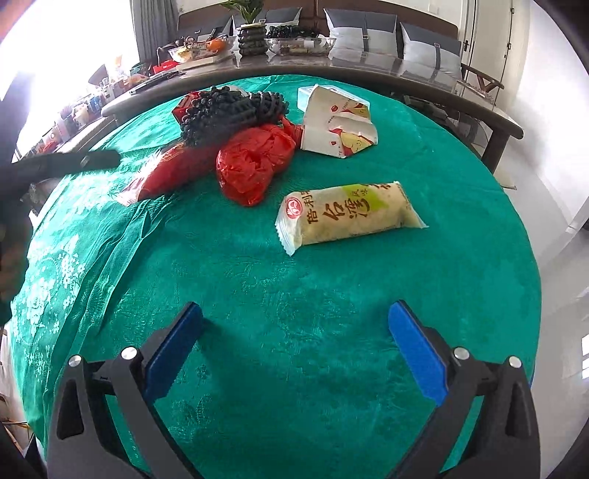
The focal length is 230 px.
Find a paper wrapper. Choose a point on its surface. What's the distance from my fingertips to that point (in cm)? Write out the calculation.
Where the fingertips would meet: at (295, 306), depth: about 12.9 cm
Paper wrapper: at (311, 217), depth: about 12.7 cm
Forward = object depth - fingertip depth = 12.7 - 12.9 = -0.2 cm
Right of the fingertips: about 0.9 cm
Down from the fingertips: about -5.2 cm
Total distance = sqrt(forward^2 + right^2 + down^2) = sqrt((-0.2)^2 + 0.9^2 + (-5.2)^2) = 5.3 cm
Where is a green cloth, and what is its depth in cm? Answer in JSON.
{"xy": [297, 383], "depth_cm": 9.1}
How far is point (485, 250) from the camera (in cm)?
13.3
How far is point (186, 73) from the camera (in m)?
0.473
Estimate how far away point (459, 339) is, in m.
0.097
